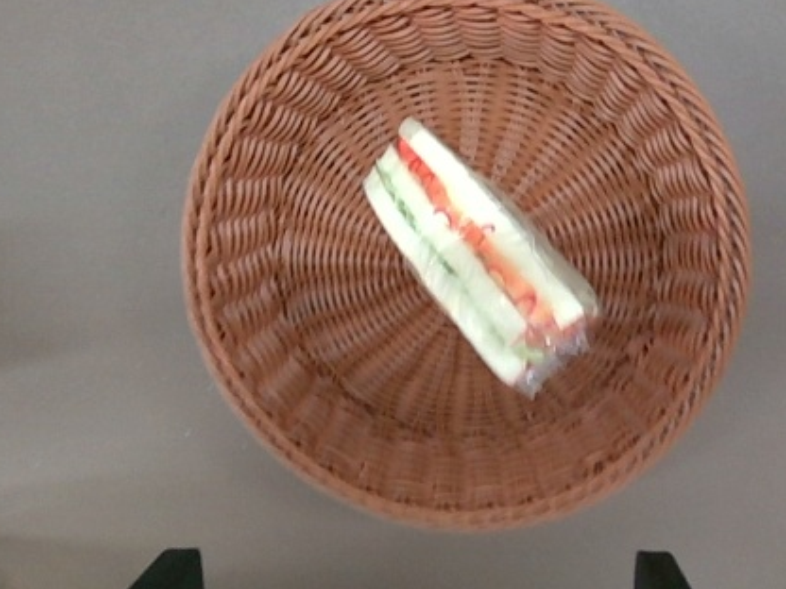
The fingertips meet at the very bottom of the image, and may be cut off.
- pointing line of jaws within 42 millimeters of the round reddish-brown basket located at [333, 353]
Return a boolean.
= false
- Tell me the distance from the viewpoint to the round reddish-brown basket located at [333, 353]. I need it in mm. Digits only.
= 436
